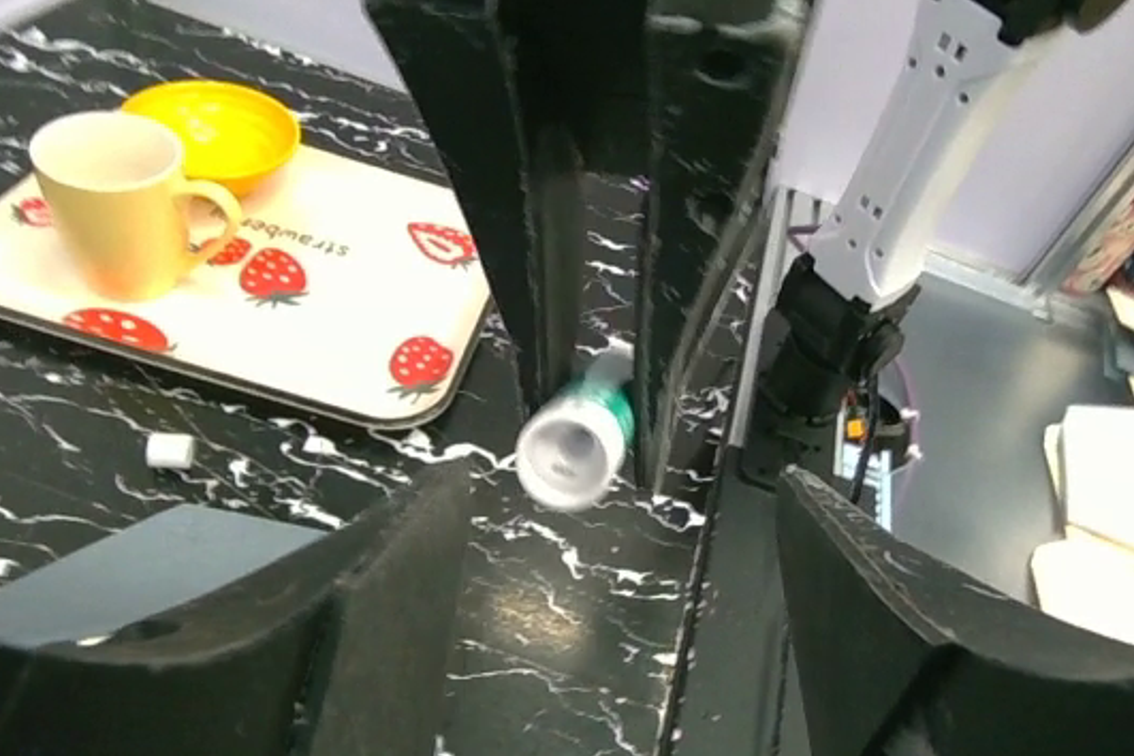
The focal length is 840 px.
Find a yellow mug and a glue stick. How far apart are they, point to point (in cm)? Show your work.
Yellow mug: at (109, 167), depth: about 53.6 cm
Glue stick: at (575, 441), depth: about 16.3 cm
Gap in the image plane: about 36.4 cm
Depth gap = 53.6 - 16.3 = 37.3 cm
Total distance = sqrt(gap in the image plane^2 + depth gap^2) = sqrt(36.4^2 + 37.3^2) = 52.1 cm
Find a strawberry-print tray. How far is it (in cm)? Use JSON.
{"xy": [342, 306], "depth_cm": 61.0}
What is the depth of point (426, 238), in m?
0.683
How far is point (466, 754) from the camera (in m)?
0.429
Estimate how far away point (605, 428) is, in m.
0.162
